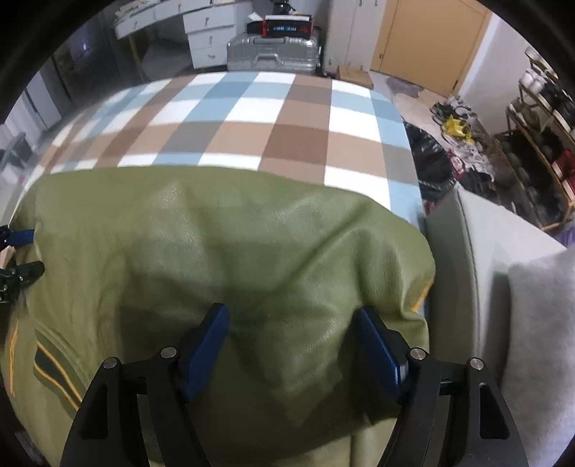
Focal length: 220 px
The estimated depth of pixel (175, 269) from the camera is 119 mm.
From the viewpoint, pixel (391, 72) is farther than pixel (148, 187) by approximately 1053 mm.
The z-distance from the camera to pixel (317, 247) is 124 mm.
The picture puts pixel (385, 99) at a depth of 290 mm.
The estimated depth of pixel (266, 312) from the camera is 115 mm.
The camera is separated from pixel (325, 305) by 110 mm.
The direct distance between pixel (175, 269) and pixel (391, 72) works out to 1922 mm.
